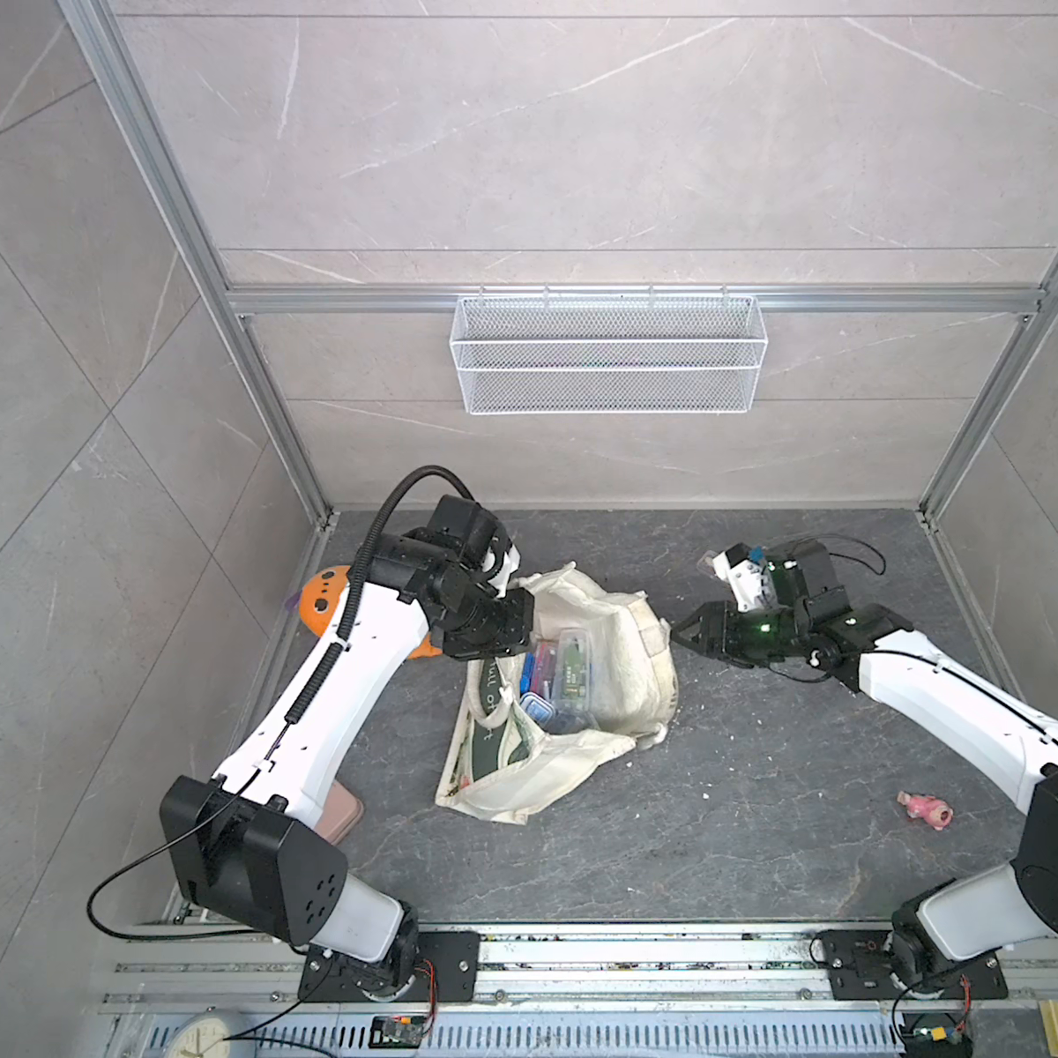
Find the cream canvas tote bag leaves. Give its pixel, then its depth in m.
(504, 765), 0.722 m
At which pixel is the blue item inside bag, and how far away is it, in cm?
(540, 681), 92.4 cm
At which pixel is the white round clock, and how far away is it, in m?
(200, 1037), 0.676 m
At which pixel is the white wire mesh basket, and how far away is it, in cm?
(649, 363), 95.5 cm
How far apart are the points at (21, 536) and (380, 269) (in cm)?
54.8
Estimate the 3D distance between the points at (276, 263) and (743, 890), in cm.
105.8
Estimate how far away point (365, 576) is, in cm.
52.6
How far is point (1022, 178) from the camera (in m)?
0.832
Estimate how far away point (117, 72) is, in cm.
71.9
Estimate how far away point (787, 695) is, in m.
0.987
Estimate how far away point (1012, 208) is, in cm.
85.6
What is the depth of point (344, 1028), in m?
0.718
